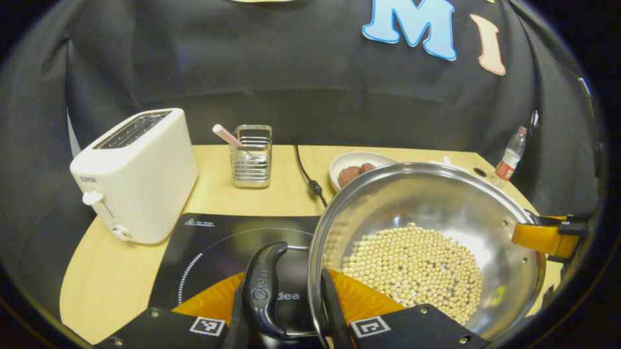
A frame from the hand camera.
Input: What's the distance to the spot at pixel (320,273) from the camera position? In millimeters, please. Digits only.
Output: 128
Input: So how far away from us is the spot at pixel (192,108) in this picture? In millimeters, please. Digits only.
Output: 492
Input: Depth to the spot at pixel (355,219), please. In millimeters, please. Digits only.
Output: 215
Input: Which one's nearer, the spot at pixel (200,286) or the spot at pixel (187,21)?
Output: spot at pixel (200,286)
